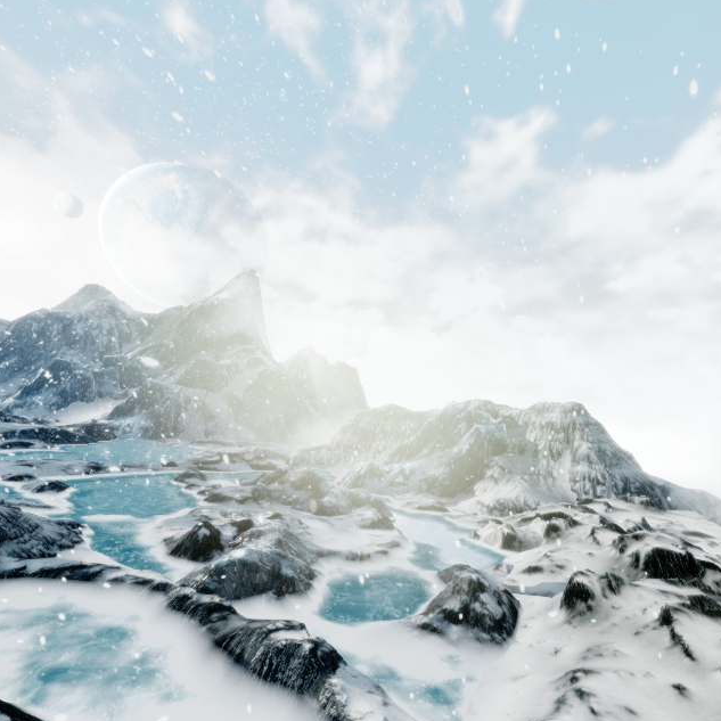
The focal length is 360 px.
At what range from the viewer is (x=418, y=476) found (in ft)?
60.7

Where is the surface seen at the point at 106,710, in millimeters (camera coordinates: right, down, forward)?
(-2516, 3473, 3617)

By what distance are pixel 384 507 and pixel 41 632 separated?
30.9 ft

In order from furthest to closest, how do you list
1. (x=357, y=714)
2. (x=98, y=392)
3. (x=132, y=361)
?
(x=132, y=361) → (x=98, y=392) → (x=357, y=714)

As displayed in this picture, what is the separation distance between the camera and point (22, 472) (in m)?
12.6

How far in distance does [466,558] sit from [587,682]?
254 inches

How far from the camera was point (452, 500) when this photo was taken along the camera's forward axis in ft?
54.0

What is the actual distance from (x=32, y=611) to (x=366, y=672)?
4.59m

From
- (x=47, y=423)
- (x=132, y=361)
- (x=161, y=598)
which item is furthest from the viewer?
(x=132, y=361)

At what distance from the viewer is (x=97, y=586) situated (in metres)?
5.45

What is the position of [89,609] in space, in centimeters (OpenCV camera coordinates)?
(-378, 349, 509)

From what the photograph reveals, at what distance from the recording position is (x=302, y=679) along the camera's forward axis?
375cm

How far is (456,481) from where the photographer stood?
58.7ft

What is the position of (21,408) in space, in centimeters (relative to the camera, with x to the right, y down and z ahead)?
(-3537, 506, 3807)

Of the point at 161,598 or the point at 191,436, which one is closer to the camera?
the point at 161,598

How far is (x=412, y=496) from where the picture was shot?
16009 millimetres

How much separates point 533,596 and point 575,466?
1283 cm

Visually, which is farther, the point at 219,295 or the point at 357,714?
the point at 219,295

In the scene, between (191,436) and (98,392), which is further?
(98,392)

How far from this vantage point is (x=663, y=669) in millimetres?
3665

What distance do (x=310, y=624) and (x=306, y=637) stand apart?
3.81 feet

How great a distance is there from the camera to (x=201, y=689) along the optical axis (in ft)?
12.4

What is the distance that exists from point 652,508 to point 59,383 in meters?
55.1
